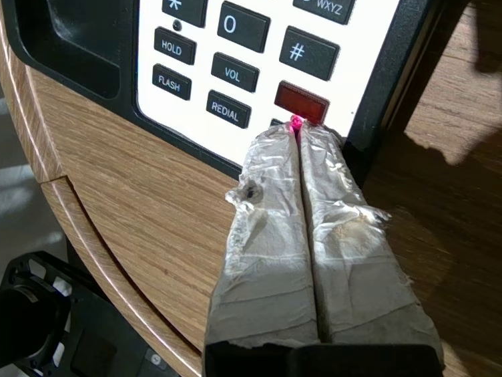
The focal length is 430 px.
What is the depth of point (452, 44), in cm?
12.1
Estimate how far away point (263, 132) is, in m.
0.117
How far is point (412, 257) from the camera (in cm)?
15.3
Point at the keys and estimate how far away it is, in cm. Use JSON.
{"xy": [243, 22], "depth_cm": 11.0}
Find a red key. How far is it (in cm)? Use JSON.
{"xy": [302, 101], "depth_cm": 11.3}
